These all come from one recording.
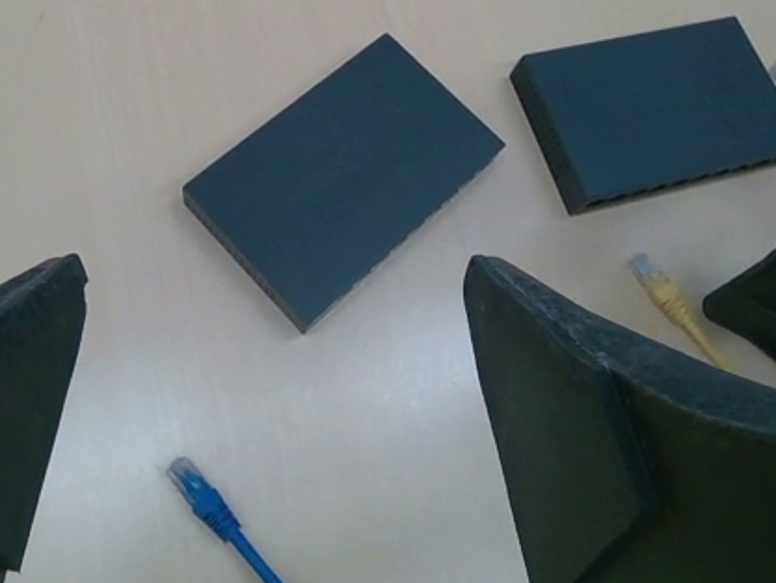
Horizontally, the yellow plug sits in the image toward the right.
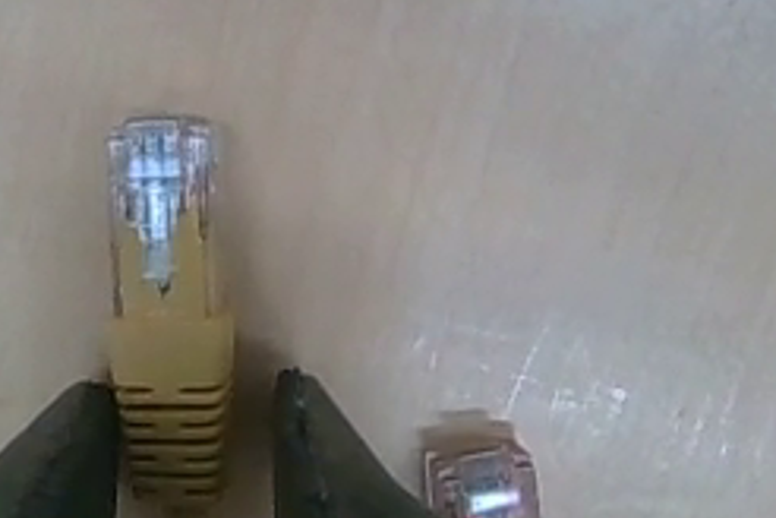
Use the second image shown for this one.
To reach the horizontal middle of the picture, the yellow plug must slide right.
